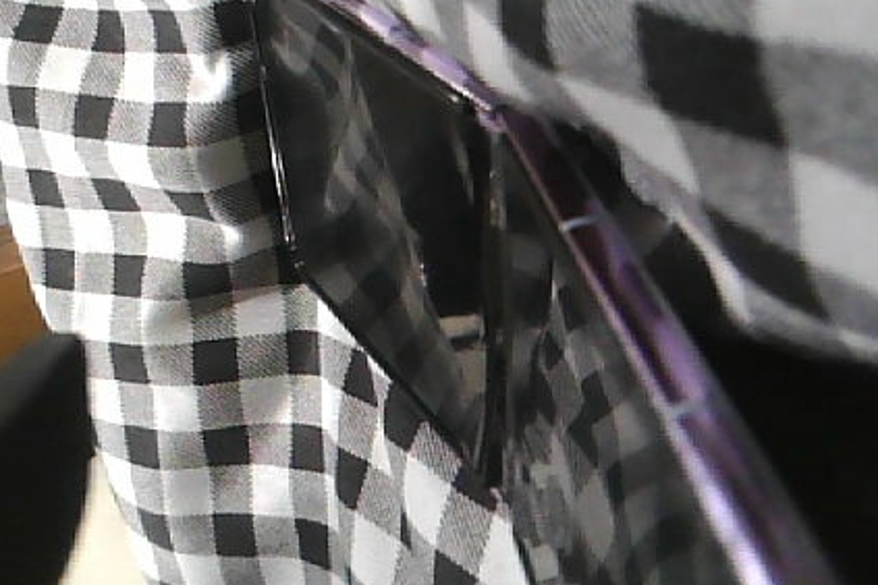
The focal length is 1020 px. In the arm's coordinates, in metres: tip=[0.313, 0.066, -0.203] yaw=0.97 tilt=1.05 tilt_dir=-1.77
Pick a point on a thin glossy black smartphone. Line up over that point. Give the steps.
Thin glossy black smartphone: at (372, 223)
Where the gripper would land: (520, 335)
Offset right in the image ~ -0.044 m
Offset up in the image ~ -0.021 m, after correcting for the viewing angle (in raw pixels, the point is above the landing spot)
Image right, in the arm's axes = (cos(yaw), sin(yaw)) = (cos(0.97), sin(0.97)) = (0.565, 0.825)
Image up, in the arm's axes = (-sin(yaw), cos(yaw)) = (-0.825, 0.565)
Move = offset right * image right + offset up * image up = -0.044 * (0.565, 0.825) + (-0.021) * (-0.825, 0.565) = (-0.008, -0.048) m
Goal = tip + move = (0.313, 0.066) + (-0.008, -0.048) = (0.305, 0.018) m
Length of the move = sqrt((-0.008)**2 + (-0.048)**2) = 0.049 m
Lined up to begin with (within 0.02 m)? 0.049 >= 0.02, so no
